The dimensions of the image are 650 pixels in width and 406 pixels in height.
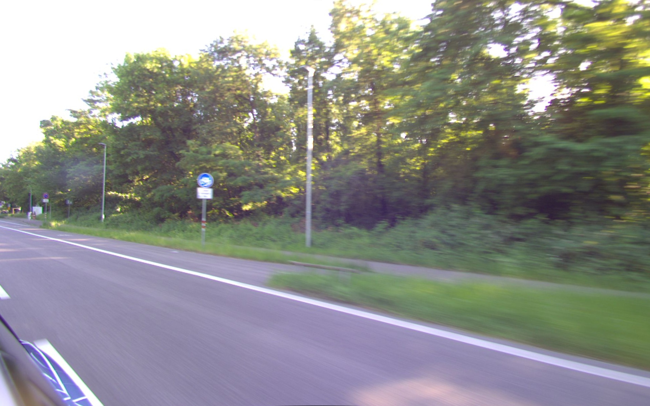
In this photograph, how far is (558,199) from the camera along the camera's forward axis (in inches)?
533

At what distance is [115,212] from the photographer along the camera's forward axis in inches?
1381

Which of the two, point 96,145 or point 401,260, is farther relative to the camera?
point 96,145

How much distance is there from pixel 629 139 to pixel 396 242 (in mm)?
7870

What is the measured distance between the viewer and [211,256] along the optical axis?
12.8 m

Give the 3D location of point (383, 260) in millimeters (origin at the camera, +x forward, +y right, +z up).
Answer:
(12535, 2356, -2096)

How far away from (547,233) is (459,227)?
270 centimetres

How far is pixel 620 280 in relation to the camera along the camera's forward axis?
8.32m

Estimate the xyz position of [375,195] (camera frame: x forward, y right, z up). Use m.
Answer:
(18.70, 3.07, 0.34)

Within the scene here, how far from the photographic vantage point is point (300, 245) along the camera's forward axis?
16.3 metres

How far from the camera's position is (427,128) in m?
12.1

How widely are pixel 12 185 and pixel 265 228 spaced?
300 feet

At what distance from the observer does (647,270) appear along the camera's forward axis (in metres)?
8.47

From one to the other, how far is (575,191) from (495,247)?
3.96 m

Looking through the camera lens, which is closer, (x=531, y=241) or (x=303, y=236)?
(x=531, y=241)

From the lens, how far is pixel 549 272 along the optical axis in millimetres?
9280

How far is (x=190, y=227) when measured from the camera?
79.3ft

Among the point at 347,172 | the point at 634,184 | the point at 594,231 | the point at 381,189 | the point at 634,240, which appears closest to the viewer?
the point at 634,240

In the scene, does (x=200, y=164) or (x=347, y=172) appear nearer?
(x=347, y=172)

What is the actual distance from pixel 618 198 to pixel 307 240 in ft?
39.0

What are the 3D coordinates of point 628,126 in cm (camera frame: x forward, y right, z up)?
(1153, 1054, 251)

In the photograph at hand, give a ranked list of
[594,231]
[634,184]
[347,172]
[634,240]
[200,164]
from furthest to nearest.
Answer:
[200,164] → [347,172] → [634,184] → [594,231] → [634,240]

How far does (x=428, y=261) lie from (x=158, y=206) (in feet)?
84.4
